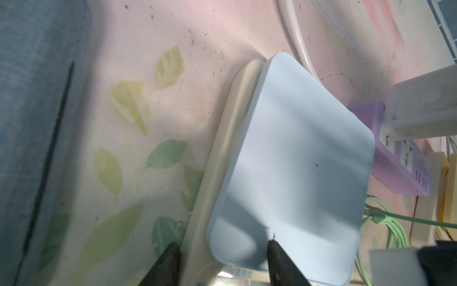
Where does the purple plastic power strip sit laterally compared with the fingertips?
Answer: It's 8 in to the right.
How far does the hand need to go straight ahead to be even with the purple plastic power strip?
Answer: I'd say 4 in.
